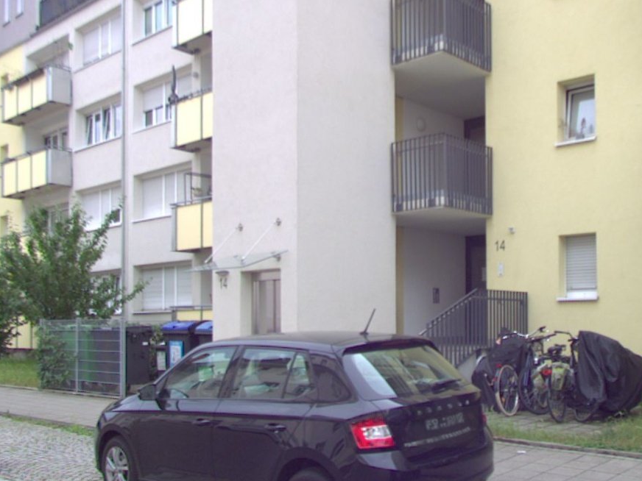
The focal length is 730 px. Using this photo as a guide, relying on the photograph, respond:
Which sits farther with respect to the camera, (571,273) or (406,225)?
(406,225)

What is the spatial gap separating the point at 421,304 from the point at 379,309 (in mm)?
2822

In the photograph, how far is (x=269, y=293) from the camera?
13094mm

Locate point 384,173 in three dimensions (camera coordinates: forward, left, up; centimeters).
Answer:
(1393, -122, 121)

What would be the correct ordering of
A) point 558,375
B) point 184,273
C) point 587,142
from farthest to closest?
point 184,273, point 587,142, point 558,375

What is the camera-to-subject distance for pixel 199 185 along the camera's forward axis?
2109 cm

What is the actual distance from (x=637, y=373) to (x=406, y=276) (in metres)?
6.68

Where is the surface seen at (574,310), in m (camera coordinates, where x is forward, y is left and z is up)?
(12.88, -4.56, -1.22)

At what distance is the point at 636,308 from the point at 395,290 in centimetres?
431

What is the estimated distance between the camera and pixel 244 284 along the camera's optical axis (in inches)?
520

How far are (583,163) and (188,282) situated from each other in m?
12.4

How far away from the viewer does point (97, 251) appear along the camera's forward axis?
20.6m

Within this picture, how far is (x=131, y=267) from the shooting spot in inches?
916

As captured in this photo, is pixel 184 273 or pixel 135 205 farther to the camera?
pixel 135 205

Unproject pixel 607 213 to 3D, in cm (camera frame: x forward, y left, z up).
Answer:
(1263, -499, 45)

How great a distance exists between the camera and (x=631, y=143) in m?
12.4

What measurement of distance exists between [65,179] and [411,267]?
15.2 metres

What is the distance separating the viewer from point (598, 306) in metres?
12.6

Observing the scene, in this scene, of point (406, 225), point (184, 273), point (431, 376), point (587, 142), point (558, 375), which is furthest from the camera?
point (184, 273)

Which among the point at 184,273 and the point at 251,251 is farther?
the point at 184,273

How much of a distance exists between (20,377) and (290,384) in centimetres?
1394

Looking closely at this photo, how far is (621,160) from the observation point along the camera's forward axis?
1253 centimetres

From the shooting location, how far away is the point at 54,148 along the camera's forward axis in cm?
2616
